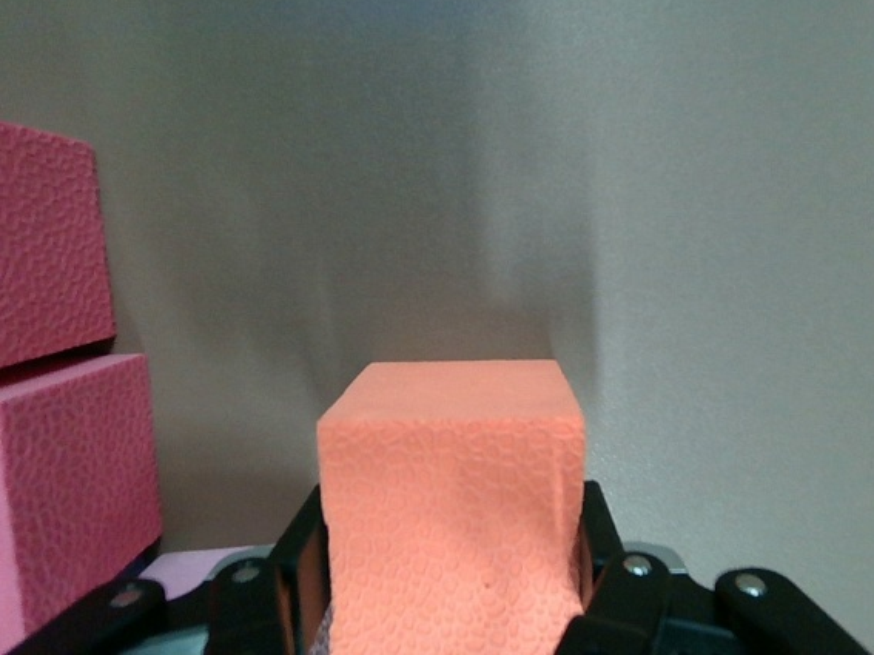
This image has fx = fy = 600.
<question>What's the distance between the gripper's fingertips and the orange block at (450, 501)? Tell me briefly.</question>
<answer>The distance separating the orange block at (450, 501) from the fingertips is 3.9 cm.</answer>
